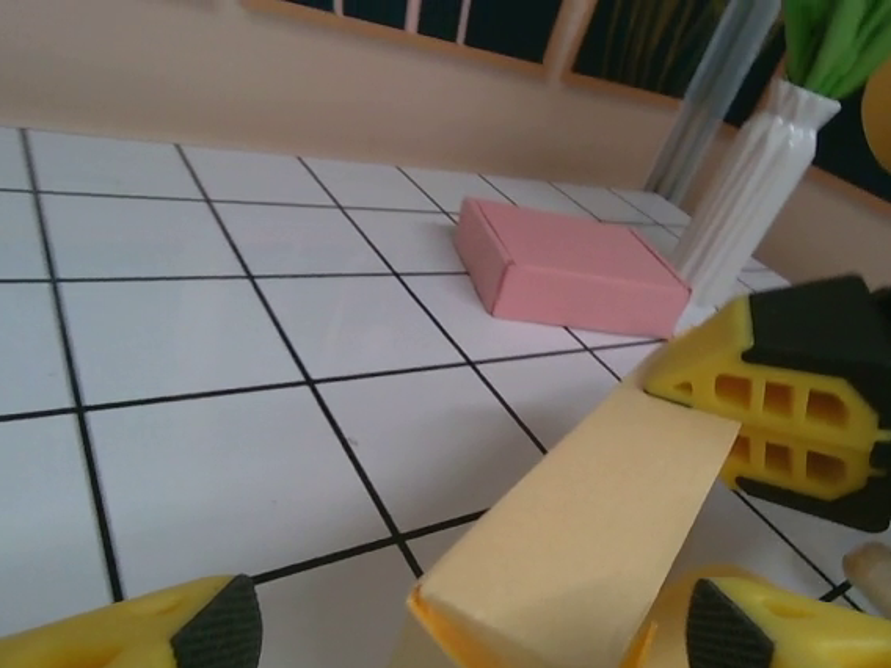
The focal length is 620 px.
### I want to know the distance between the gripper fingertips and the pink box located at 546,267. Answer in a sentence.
From the fingertips, the distance to the pink box located at 546,267 comes to 0.338 metres.

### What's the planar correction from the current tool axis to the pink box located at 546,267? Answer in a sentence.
To center the pink box located at 546,267 on the tool axis, the gripper moves 0.051 metres right and 0.043 metres down.

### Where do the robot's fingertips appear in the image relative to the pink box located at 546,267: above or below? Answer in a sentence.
The robot's fingertips appear below the pink box located at 546,267 in the image.

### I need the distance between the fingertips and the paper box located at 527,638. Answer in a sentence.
The gap from the gripper tips to the paper box located at 527,638 is around 0.020 metres.

